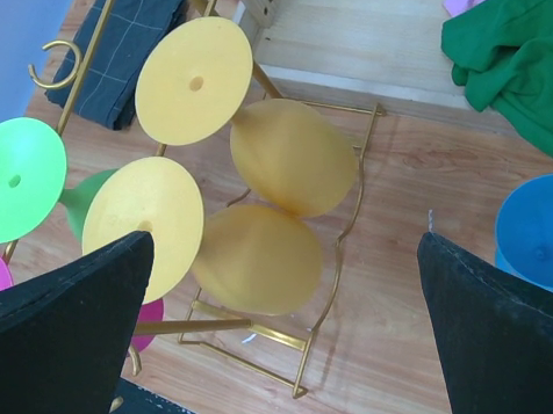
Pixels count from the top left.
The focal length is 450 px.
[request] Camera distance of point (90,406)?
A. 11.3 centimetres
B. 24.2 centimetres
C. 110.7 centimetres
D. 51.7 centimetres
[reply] A.
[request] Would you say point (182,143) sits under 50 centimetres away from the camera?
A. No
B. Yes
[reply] B.
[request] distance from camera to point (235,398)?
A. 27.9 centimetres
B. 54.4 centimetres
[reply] B.
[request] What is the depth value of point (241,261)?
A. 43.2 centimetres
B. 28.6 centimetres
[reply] B.
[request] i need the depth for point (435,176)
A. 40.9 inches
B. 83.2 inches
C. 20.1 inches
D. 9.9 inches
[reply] C.
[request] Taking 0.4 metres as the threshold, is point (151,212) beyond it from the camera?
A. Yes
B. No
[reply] B.
